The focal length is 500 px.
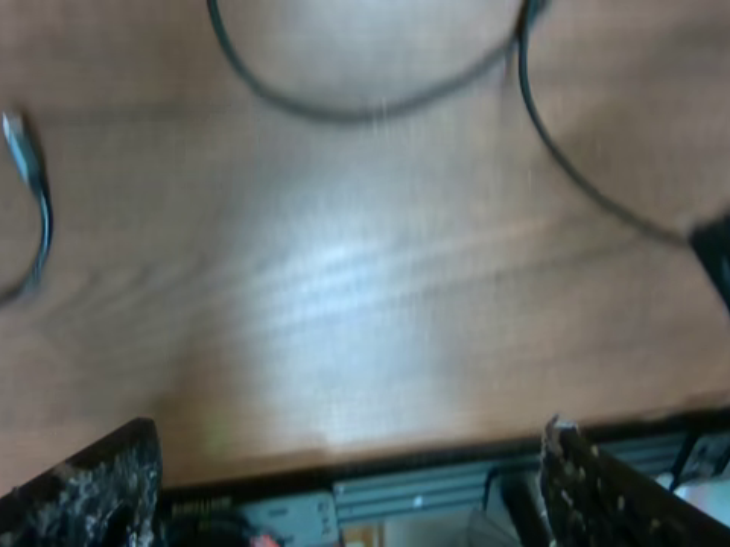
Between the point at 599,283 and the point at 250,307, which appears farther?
the point at 599,283

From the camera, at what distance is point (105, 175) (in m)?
0.26

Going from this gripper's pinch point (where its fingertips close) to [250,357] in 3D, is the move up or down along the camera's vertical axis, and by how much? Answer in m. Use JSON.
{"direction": "down", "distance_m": 0.024}

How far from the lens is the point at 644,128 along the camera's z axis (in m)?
0.29

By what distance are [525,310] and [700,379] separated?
18.9 centimetres

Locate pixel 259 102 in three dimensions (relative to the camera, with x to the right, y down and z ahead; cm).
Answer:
(-5.4, -8.8, 25.2)

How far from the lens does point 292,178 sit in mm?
276

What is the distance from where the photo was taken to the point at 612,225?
1.048ft

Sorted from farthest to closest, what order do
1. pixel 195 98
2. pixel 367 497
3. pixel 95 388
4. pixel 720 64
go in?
pixel 367 497 → pixel 95 388 → pixel 720 64 → pixel 195 98

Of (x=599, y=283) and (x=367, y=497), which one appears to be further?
(x=367, y=497)

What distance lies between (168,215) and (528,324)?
0.25 m

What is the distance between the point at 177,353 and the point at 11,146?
0.15m

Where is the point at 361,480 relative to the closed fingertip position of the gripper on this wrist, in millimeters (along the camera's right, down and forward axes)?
(-1, 140, 317)

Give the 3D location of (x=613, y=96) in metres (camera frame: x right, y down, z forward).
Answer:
(0.138, -0.099, 0.274)

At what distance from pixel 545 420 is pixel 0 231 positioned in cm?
40.9

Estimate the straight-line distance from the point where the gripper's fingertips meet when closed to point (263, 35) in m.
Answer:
0.21

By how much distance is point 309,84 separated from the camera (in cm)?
25.1

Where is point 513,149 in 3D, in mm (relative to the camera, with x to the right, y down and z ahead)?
(85, -71, 283)

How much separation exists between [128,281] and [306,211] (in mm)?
117

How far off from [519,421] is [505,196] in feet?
0.68

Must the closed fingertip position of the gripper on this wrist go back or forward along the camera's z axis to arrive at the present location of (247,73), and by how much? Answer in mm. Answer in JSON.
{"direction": "forward", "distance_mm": 149}

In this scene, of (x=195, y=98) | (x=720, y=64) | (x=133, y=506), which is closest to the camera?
(x=133, y=506)

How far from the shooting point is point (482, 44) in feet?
0.82

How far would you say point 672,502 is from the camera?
0.07 m

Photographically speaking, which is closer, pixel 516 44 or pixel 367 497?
pixel 516 44

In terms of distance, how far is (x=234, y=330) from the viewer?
325mm

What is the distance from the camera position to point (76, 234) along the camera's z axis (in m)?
0.28
